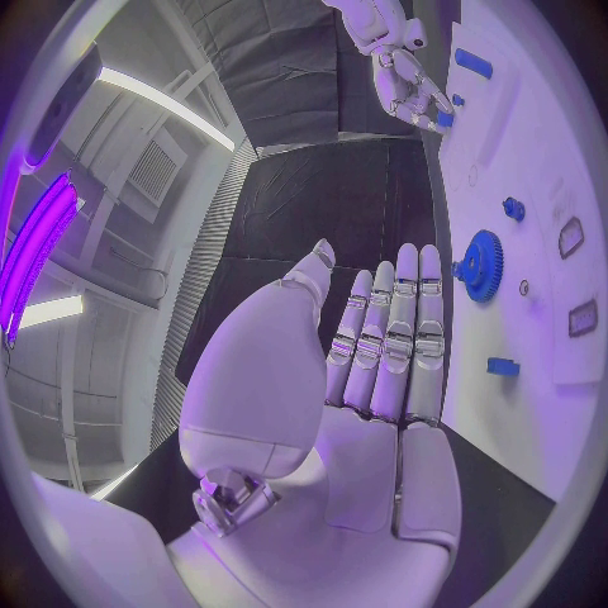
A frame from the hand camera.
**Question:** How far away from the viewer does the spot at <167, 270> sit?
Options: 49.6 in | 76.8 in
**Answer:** 49.6 in

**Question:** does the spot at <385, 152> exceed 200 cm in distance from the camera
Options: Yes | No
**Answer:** No

